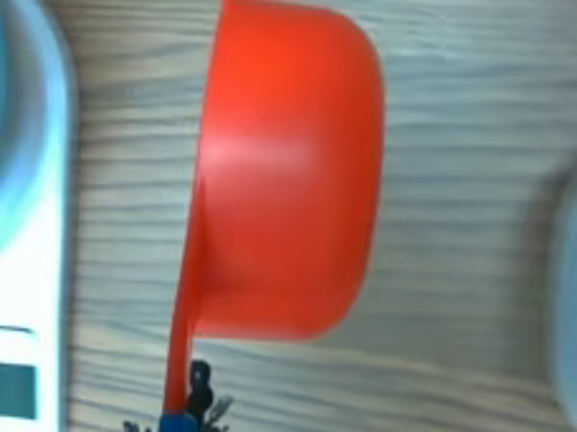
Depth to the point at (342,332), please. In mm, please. 337 millimeters
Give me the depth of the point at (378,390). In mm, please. 337 millimeters
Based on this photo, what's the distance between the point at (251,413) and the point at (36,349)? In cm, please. 9.1 centimeters
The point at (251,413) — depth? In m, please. 0.340 meters
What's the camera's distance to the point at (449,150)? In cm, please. 33.1 centimeters
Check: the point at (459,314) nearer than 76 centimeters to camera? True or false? true
